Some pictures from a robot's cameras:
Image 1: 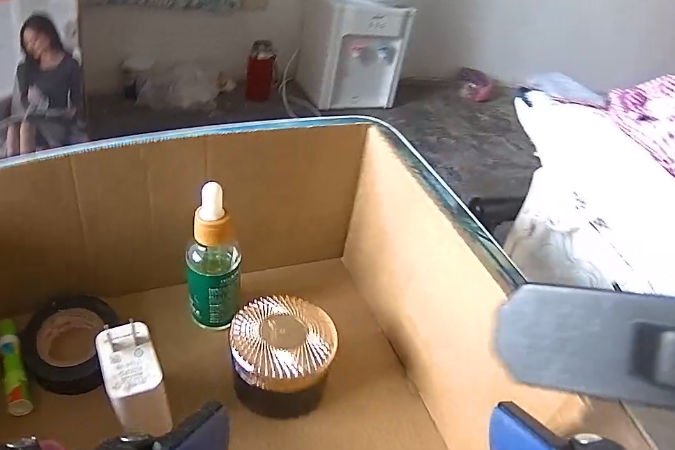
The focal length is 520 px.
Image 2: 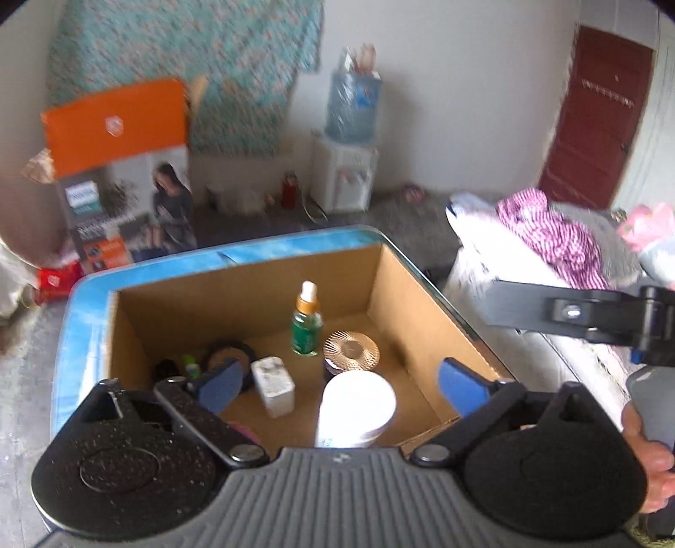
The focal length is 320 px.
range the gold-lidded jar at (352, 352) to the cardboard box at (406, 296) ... 8.6 centimeters
